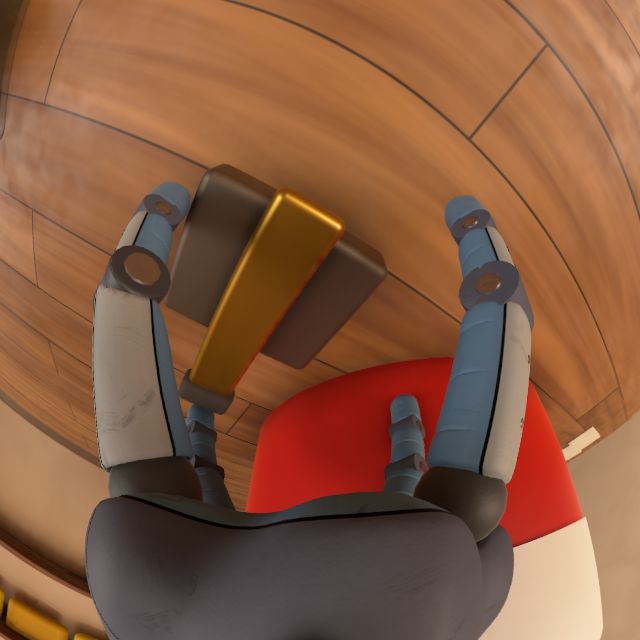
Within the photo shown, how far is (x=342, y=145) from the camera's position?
0.396ft

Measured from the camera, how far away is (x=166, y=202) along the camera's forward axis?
0.275ft

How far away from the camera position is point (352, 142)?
12.0cm

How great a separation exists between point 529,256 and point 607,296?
0.120 meters

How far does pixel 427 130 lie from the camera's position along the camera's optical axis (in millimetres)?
112

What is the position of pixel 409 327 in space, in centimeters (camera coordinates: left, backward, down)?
(-6.3, -19.1, 0.5)

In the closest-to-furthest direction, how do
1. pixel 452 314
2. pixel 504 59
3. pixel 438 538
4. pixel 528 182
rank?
1. pixel 438 538
2. pixel 504 59
3. pixel 528 182
4. pixel 452 314

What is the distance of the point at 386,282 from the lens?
0.557ft

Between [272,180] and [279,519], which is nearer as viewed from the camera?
[279,519]

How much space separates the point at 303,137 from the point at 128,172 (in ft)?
0.353

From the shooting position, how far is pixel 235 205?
0.101 meters

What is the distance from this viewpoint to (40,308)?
200 mm

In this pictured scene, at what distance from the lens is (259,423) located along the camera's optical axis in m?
0.285

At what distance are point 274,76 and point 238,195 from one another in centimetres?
6.9

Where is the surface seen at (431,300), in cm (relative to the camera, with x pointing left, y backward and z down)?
(-7.4, -17.6, -1.3)

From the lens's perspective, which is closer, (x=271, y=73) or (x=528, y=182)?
(x=271, y=73)

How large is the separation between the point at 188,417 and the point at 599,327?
0.361m

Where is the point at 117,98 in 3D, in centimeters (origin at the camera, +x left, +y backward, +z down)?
(11.6, -9.6, -12.7)

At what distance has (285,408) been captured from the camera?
245 mm

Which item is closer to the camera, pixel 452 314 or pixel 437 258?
pixel 437 258

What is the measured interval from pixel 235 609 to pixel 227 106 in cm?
17.0

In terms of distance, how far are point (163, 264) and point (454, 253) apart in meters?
0.153

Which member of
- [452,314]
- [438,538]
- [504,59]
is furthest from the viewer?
[452,314]
